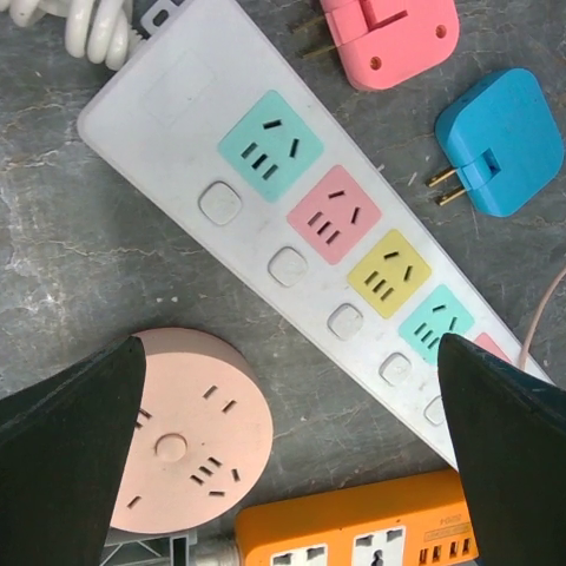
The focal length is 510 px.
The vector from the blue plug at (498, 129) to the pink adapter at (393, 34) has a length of 73 mm.
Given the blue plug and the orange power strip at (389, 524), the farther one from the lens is the orange power strip.
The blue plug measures 60 mm across.
